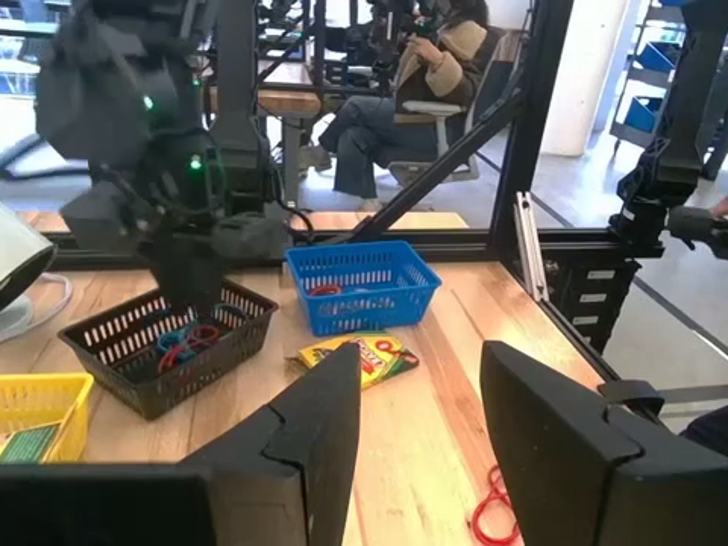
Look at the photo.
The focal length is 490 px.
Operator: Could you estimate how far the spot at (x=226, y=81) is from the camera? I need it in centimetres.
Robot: 54.0
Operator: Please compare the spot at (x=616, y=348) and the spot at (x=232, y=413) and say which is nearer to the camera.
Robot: spot at (x=232, y=413)
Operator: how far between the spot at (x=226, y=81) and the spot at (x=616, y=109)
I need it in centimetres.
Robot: 423.8
